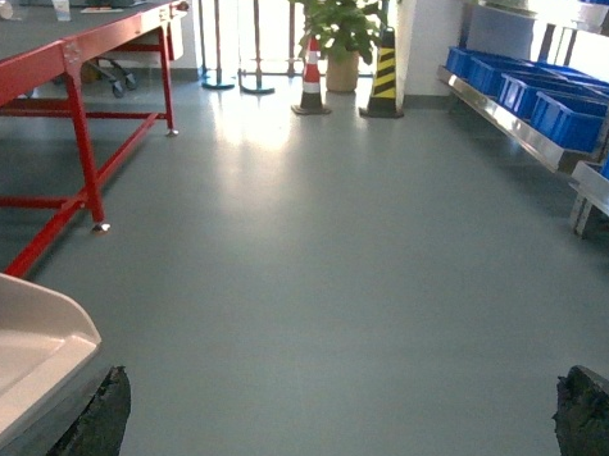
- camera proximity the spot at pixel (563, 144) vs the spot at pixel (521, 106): spot at pixel (563, 144)
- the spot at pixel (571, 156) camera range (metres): 2.27
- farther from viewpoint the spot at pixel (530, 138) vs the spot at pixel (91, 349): spot at pixel (530, 138)
